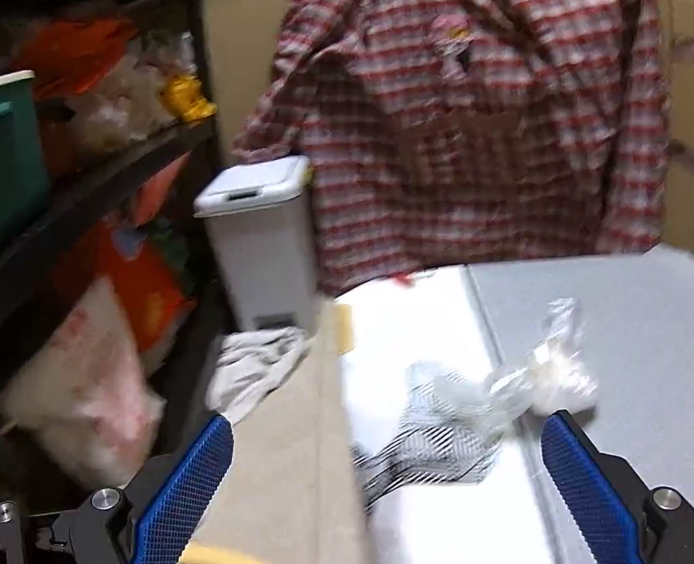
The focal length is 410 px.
(1) Which object lies further away from the lens, the small white lidded bin at column 262, row 240 or the dark shelf rack at column 63, row 225?
Solution: the small white lidded bin
(2) Which would the camera see as farther away: the hanging plaid shirt at column 474, row 121 or the white patterned sheet at column 441, row 466?
Solution: the hanging plaid shirt
(3) how far between point column 183, row 366 and the hanging plaid shirt at column 474, row 121
Report lengths in m.
Solution: 0.743m
(4) Depth estimate for point column 325, row 378, please. Report lengths in m.
Solution: 0.771m
